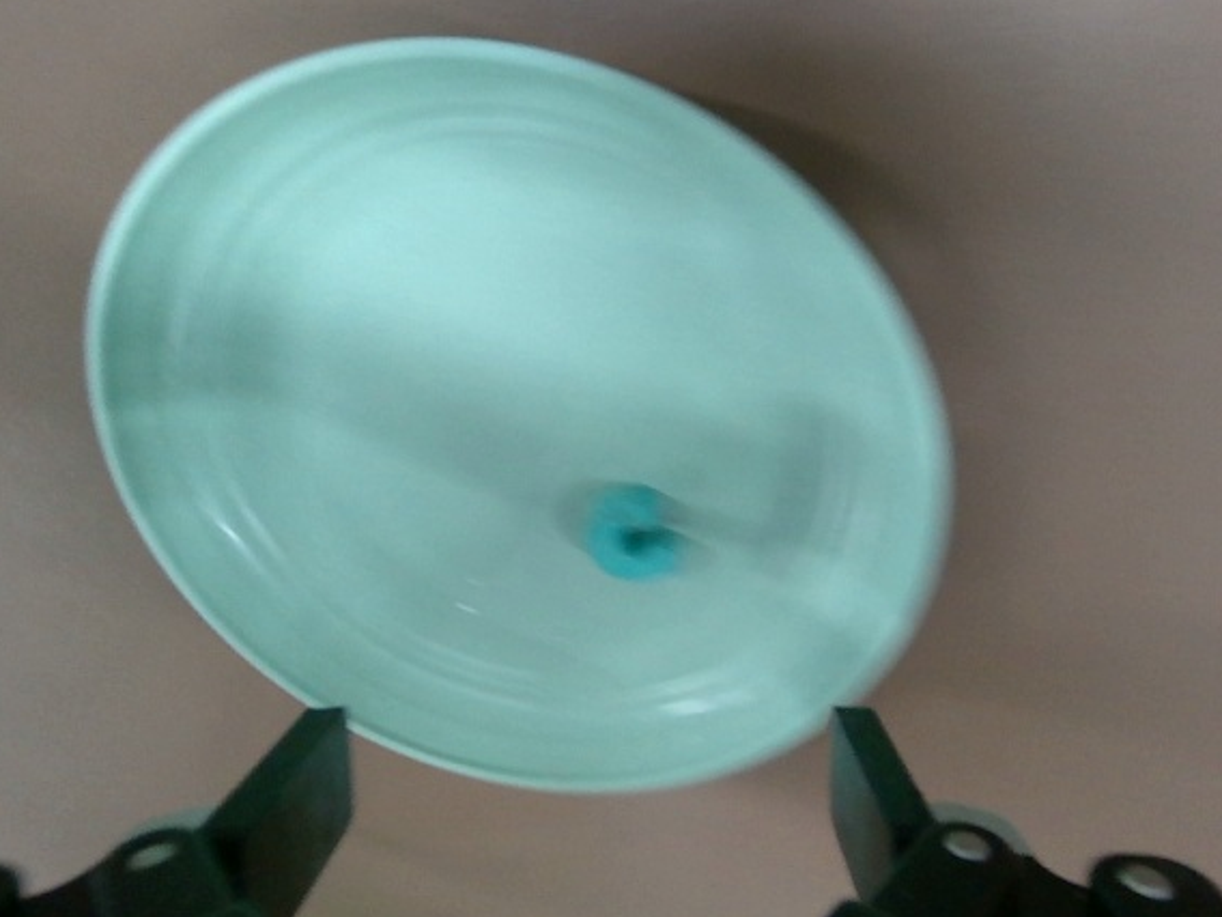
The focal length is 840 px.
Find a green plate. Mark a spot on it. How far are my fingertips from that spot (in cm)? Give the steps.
Where the fingertips would meet: at (593, 727), depth ≈ 16.4 cm
Green plate: at (276, 317), depth ≈ 19.8 cm
Ahead = object depth - fingertip depth = 19.8 - 16.4 = 3.4 cm
Right of the fingertips ≈ -7.8 cm
Down from the fingertips ≈ -8.5 cm
Straight-line distance = sqrt(ahead^2 + right^2 + down^2) = sqrt(3.4^2 + (-7.8)^2 + (-8.5)^2) = 12.0 cm
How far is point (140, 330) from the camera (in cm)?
19.1
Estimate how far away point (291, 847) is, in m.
0.13
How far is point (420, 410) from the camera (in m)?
0.21
